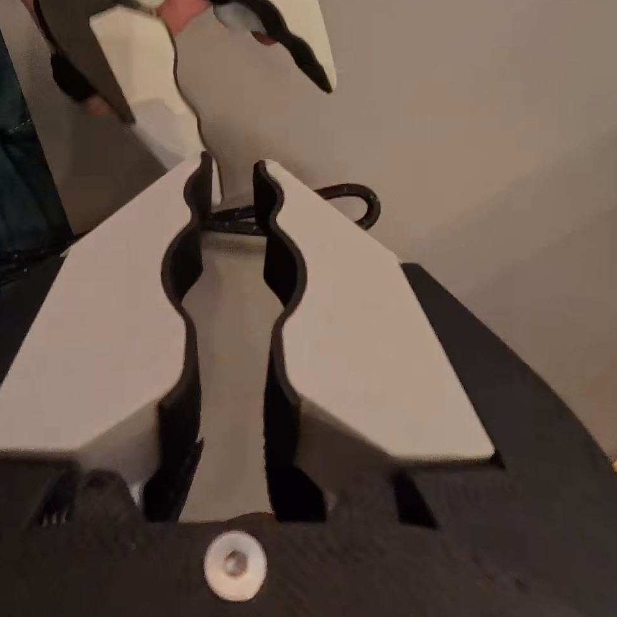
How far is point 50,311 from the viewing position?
79 millimetres

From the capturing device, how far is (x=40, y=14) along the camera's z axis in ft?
0.50

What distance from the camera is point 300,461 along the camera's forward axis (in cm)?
8.1

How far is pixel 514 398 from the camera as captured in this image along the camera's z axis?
0.260ft

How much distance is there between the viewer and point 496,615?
5.6 centimetres

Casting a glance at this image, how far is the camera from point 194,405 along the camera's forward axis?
0.08 m

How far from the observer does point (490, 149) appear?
0.30 m

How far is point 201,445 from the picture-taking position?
0.24 metres

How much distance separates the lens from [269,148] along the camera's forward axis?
282mm
